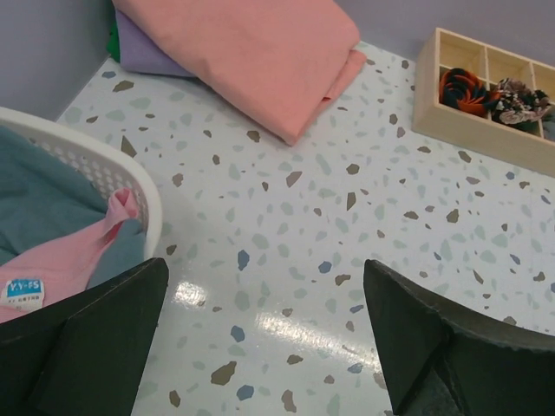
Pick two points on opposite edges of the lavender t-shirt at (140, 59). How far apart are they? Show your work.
Real span ≈ 4.7 cm
Opposite edges: (130, 71), (155, 43)
Span in the image = √((155 − 130)² + (71 − 43)²) = 38 px
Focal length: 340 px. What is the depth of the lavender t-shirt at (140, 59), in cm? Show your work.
Distance = focal length × real span ÷ span in the image = 340 × 4.7 ÷ 38 = 42.1 cm
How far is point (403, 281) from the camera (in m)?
0.113
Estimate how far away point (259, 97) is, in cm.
39.0
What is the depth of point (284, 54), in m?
0.407
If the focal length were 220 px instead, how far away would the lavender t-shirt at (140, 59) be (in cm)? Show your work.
Distance = focal length × real span ÷ span in the image = 220 × 4.7 ÷ 38 = 27.2 cm
